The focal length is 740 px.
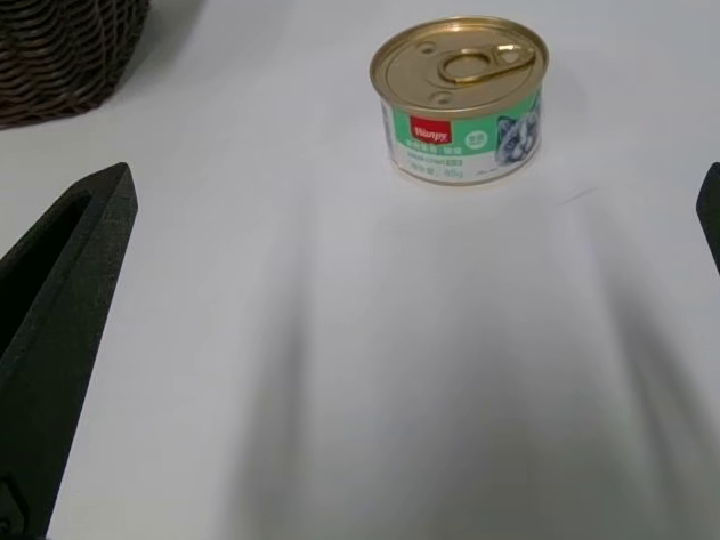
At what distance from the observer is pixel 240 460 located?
0.723ft

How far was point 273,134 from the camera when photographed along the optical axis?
0.329 m

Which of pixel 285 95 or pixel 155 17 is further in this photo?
pixel 155 17

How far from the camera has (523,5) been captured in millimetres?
381

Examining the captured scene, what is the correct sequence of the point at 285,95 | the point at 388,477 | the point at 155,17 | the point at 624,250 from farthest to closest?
the point at 155,17 → the point at 285,95 → the point at 624,250 → the point at 388,477

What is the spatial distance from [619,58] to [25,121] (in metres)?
0.285

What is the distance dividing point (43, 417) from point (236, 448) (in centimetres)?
13.5

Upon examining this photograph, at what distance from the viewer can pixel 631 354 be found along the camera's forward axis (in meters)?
0.233

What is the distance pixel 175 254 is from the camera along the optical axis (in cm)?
28.1

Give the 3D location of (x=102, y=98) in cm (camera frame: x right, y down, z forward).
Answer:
(-12.9, -8.6, 35.9)

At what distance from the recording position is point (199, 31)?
40.3 cm

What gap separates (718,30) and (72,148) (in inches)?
12.18

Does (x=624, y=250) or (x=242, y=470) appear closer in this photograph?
(x=242, y=470)

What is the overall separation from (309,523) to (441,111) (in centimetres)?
14.5

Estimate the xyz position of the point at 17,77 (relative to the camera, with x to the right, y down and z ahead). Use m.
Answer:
(-0.154, -0.087, 0.322)

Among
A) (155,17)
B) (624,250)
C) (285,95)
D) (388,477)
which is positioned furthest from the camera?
(155,17)

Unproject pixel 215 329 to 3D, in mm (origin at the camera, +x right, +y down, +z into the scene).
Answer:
(-50, 20, 254)

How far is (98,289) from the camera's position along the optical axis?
11.3cm

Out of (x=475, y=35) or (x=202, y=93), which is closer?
(x=475, y=35)

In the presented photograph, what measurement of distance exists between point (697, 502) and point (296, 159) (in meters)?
0.196

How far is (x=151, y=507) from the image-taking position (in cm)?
21.2

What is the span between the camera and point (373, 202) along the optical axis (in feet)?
0.956

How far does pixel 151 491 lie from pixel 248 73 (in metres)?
0.223
